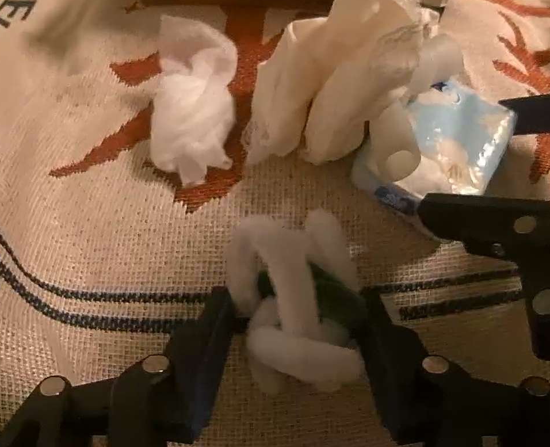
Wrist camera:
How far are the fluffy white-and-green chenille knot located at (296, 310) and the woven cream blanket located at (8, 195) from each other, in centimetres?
13.5 cm.
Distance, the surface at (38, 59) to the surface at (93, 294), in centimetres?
18.8 cm.
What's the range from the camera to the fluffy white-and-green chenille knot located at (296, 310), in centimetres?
9.6 cm.
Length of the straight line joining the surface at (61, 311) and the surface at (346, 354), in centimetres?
10.6 cm.
